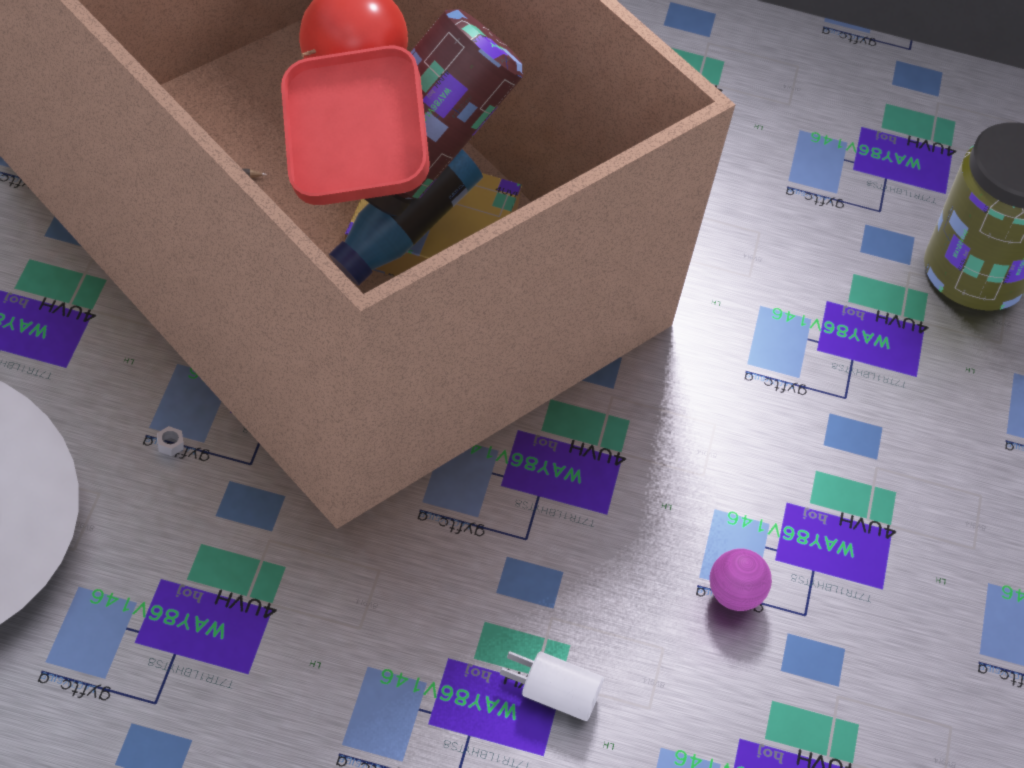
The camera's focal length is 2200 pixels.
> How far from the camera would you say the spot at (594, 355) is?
1.51 m
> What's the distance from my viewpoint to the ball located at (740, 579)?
1.39 m
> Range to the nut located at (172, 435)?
1.44 m
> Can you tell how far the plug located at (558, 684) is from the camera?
1.34 m
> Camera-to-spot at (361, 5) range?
1.43 m
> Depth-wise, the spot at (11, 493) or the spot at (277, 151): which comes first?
the spot at (11, 493)
